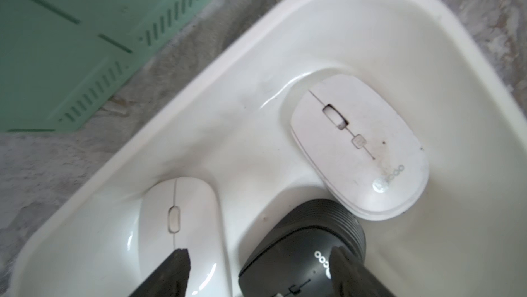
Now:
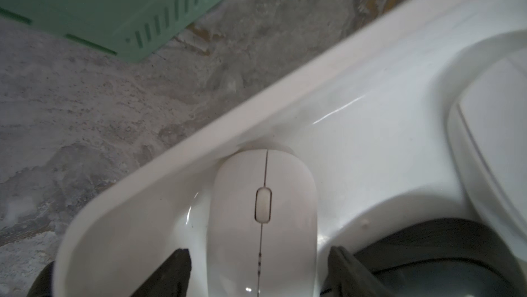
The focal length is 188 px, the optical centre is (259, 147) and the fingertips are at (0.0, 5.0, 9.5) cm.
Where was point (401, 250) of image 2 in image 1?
[279, 230]
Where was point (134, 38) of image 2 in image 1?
[66, 117]
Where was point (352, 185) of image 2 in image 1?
[248, 190]
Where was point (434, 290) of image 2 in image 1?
[297, 253]
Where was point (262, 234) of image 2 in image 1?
[175, 241]
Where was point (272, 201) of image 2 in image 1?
[180, 214]
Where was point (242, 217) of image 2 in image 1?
[160, 233]
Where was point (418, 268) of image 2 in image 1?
[287, 240]
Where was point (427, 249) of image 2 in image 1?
[295, 225]
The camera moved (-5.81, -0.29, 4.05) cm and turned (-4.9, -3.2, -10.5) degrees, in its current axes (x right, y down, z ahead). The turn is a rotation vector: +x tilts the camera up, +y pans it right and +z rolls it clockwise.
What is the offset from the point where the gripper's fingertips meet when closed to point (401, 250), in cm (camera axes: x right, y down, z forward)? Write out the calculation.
Match in image 1: (279, 230)
Lens distortion: small
With the camera's turn undone = (279, 230) rotated by (4.9, 3.2, 10.5) degrees = (275, 215)
Parallax in x = 275 − 401 = -126 px
Pixels from centre = 275 − 259 = 16 px
Depth = (focal length × move right − pixels from centre × move ahead) / parallax = (188 × (-5.81) − 16 × 4.05) / (-126) = (-1092.28 − 64.8) / (-126) = -1157.08 / (-126) = 9.2 cm
Right of the camera ≈ 7.0 cm
Down from the camera ≈ 4.7 cm
From the fingertips = (right, down, depth) − fingertips = (7.0, 4.7, 9.2) − (0.0, 5.0, 9.5) = (7.0, -0.3, -0.3) cm
If I closed now, would that point be between the fingertips? no
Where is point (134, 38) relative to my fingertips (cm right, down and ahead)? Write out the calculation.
Match in image 1: (66, 117)
Lens distortion: small
With the camera's turn undone = (66, 117) rotated by (4.9, 3.2, 10.5) degrees = (92, 69)
Parallax in x = 92 − 134 = -42 px
Pixels from centre = 92 − 259 = -167 px
Depth = (focal length × move right − pixels from centre × move ahead) / parallax = (188 × (-5.81) − (-167) × 4.05) / (-42) = (-1092.28 − (-676.35)) / (-42) = -415.93 / (-42) = 9.9 cm
Right of the camera ≈ -6.6 cm
Down from the camera ≈ -5.4 cm
From the fingertips = (right, down, depth) − fingertips = (-6.6, -5.4, 9.9) − (0.0, 5.0, 9.5) = (-6.6, -10.4, 0.4) cm
If I closed now, would that point be between the fingertips? no
